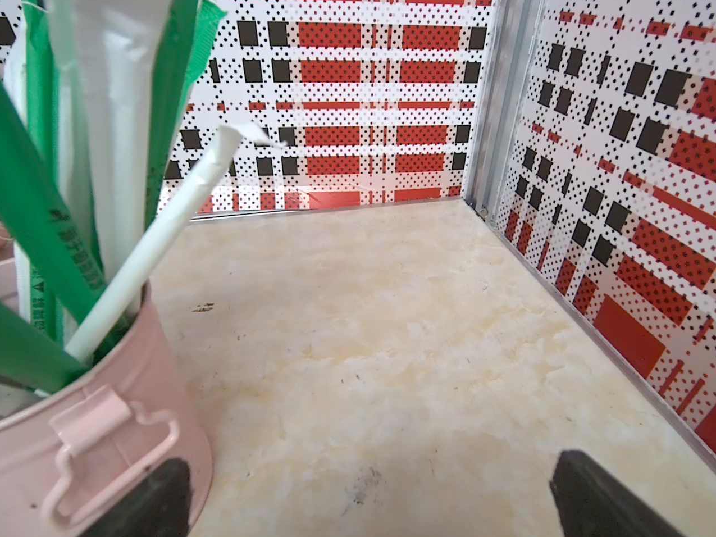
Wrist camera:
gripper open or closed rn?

Open

Compute the depth of the point at (x=294, y=467) in camera coordinates.

Roughly 21.6 centimeters.

Tell me how far into the scene the pink straw cup at (x=19, y=456) sits, measured from the camera.

Roughly 11.4 centimeters.

What's the distance to the point at (x=443, y=206) from the camera position?

Roughly 47.6 centimeters.

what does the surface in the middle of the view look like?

It's a cream, marbled-looking surface with a few dark scuffs.

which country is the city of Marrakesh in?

Morocco

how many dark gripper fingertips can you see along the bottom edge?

There are two dark fingertips at the bottom edge.

